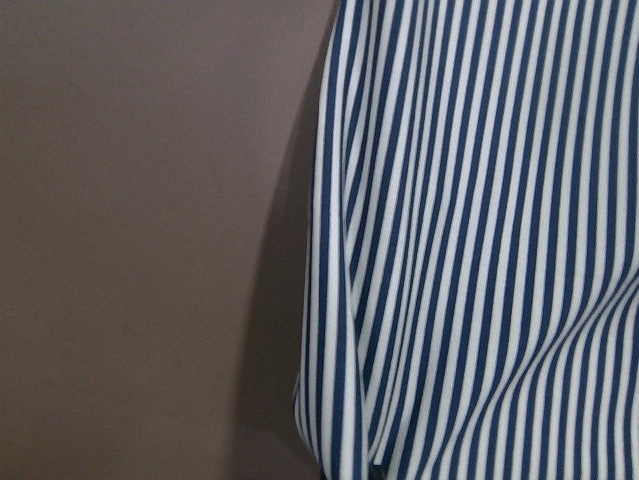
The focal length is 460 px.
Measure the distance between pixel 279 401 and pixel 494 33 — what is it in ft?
0.535

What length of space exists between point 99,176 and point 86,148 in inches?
0.46

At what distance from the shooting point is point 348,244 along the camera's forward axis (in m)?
0.167

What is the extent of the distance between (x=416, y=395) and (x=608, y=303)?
8.1 centimetres

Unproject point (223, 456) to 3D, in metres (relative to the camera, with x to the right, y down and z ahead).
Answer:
(-0.036, 0.080, 0.175)

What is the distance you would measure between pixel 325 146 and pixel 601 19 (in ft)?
0.404

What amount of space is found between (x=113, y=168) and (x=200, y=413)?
98 mm

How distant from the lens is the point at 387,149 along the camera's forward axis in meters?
0.166

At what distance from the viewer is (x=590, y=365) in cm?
17.8

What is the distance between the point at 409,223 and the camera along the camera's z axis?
0.557 feet

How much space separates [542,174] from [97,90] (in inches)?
6.88

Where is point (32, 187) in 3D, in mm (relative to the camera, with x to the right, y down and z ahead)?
(-109, -21, 175)

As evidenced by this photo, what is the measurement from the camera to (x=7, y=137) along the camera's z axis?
175 millimetres

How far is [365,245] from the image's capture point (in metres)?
0.165

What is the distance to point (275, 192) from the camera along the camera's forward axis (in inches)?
6.96

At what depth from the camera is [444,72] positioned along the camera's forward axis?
0.175 meters

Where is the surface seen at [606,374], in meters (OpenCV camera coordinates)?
(0.110, 0.051, 0.178)

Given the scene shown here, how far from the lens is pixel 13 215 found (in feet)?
0.573
